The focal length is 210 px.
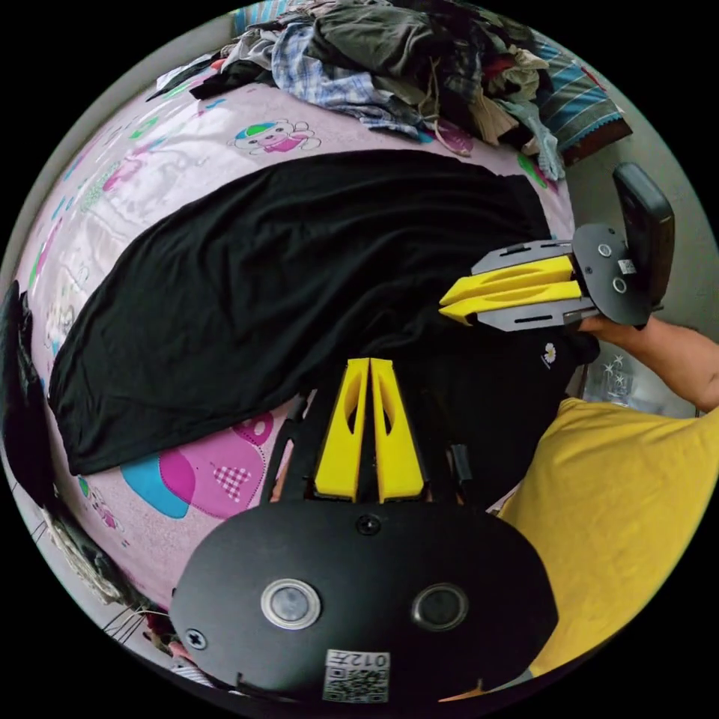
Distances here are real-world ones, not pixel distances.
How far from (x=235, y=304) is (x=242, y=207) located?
13.5 centimetres

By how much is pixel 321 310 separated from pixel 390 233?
138mm

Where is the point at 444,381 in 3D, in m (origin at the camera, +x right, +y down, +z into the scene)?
(0.105, 0.020, 0.256)

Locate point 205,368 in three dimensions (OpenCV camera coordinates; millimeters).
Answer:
(-179, 3, 202)

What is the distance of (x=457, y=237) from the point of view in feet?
0.859

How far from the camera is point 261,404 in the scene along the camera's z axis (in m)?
0.215

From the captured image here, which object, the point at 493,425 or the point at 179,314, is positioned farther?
the point at 493,425

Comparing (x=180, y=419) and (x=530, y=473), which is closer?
(x=180, y=419)

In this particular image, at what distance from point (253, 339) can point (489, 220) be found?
1.374 ft

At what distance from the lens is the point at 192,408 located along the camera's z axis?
0.656 feet

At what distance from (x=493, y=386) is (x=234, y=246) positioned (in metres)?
0.395

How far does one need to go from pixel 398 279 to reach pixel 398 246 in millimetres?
46

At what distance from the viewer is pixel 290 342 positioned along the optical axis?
21.9cm

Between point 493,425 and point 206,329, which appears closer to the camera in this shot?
point 206,329

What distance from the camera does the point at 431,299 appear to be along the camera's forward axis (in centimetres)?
25.2

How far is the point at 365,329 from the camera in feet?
0.769

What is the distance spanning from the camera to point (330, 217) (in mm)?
224

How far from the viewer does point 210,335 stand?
20.2 cm

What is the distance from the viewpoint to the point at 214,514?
0.206m

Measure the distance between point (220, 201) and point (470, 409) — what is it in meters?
0.447

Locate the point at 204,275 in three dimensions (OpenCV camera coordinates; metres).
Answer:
(-0.187, -0.107, 0.195)
